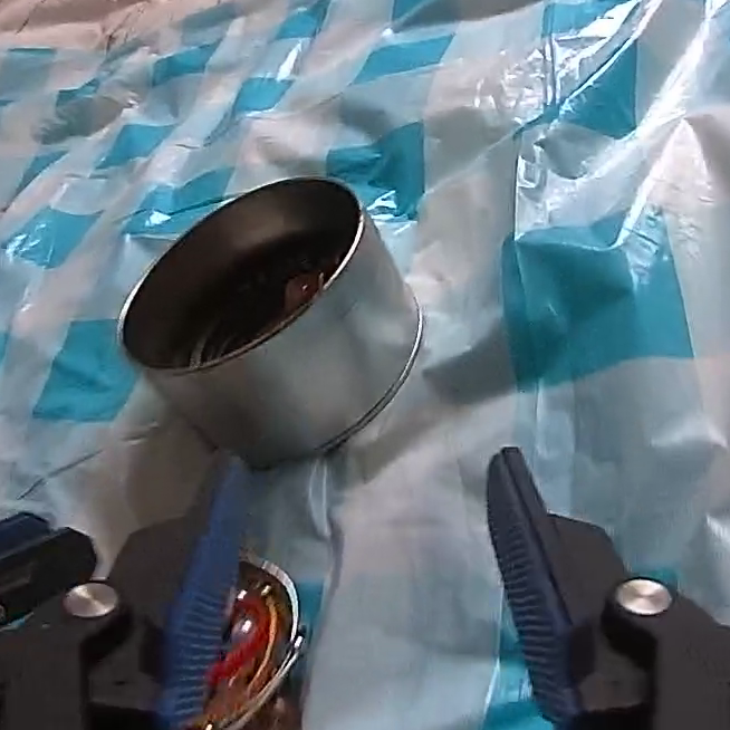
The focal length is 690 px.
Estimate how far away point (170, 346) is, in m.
0.257
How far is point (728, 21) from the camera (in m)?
0.269
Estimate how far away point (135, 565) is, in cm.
8.9
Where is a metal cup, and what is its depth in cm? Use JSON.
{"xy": [286, 356], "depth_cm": 19.9}
